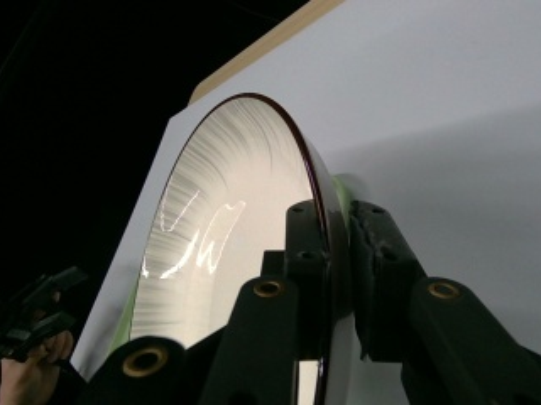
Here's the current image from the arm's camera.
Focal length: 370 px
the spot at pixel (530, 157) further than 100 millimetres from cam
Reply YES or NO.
YES
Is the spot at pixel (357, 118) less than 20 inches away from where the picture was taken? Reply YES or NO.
YES
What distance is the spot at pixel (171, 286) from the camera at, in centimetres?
Approximately 22.1 centimetres.
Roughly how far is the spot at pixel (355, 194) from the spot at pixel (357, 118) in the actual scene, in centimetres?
Straight line: 7.0 centimetres.
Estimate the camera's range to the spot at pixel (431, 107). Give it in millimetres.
The spot at pixel (431, 107) sits about 238 millimetres away.
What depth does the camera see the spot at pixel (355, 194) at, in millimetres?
Estimated at 266 millimetres.
